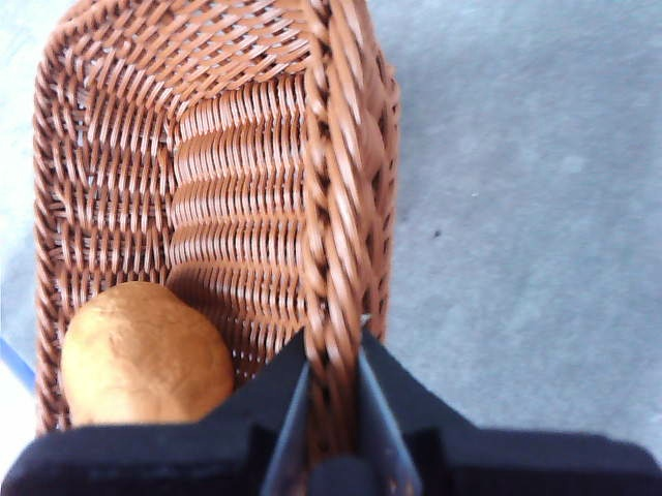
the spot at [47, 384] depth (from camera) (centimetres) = 21
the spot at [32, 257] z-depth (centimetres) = 46
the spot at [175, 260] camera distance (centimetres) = 24
